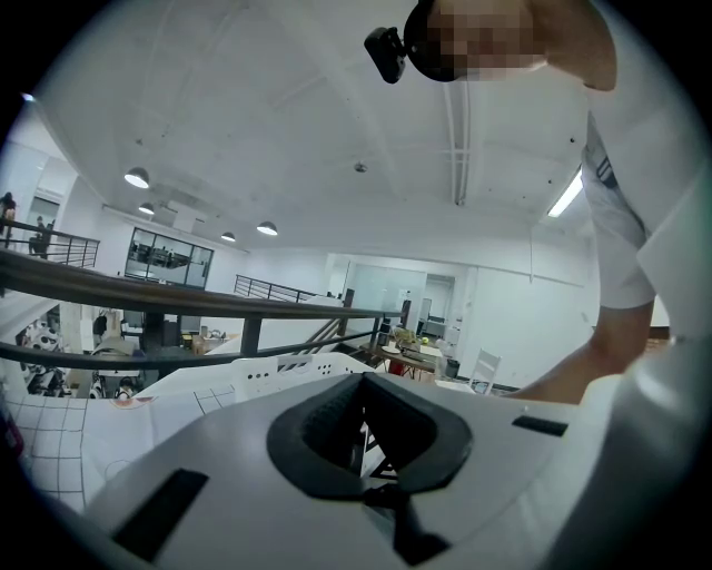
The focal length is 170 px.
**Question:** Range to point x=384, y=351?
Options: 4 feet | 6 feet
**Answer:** 4 feet

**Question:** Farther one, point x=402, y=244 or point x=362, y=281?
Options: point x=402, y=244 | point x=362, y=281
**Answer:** point x=362, y=281

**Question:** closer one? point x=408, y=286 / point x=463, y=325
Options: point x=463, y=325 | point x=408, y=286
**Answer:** point x=463, y=325

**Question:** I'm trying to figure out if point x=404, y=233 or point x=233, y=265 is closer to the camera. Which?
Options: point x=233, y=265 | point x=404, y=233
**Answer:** point x=404, y=233

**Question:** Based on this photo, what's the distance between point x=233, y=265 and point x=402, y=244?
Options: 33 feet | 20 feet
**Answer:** 20 feet

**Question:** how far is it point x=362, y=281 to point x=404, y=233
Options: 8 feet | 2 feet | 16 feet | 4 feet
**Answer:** 8 feet

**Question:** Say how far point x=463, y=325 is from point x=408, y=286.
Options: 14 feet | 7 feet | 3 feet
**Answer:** 7 feet

